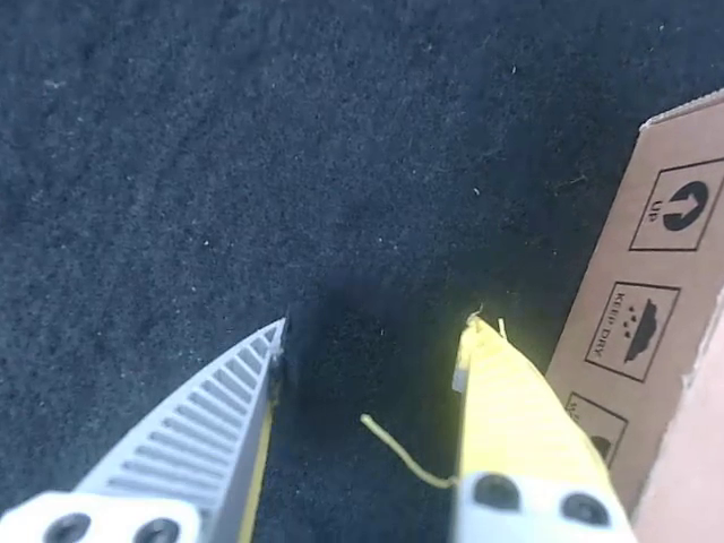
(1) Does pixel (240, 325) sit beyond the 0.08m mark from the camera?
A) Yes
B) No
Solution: A)
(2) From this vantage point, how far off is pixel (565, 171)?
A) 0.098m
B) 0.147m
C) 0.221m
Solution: B)
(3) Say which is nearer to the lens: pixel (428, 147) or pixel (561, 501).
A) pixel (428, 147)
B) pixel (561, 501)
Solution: B)
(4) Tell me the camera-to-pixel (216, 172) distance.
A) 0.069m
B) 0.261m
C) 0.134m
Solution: C)
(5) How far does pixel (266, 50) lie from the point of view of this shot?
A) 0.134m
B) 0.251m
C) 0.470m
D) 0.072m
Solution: A)
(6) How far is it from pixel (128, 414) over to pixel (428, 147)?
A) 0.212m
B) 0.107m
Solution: B)
